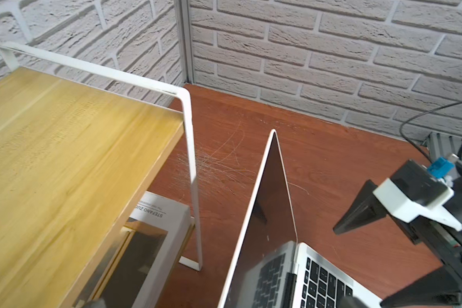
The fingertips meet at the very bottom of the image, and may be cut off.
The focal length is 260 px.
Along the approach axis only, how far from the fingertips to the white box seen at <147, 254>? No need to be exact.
The approach-axis offset between the TCP and the white box seen at <147, 254> is 16cm.

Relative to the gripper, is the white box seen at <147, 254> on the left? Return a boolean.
True

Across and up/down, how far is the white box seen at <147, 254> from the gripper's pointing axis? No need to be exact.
The alignment correction needed for the white box seen at <147, 254> in the gripper's frame is 9cm left and 14cm down.

